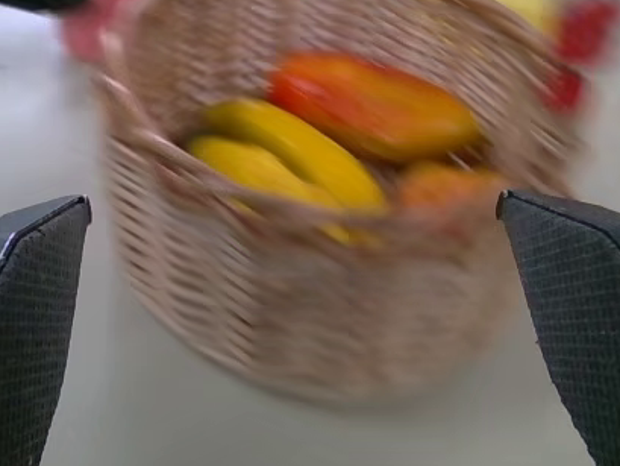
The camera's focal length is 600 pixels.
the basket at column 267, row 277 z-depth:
0.190 metres
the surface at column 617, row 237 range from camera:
0.079 metres
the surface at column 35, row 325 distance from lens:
0.075 metres
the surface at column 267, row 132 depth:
0.292 metres
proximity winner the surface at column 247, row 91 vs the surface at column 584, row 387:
The surface at column 584, row 387
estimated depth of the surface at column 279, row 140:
0.288 metres
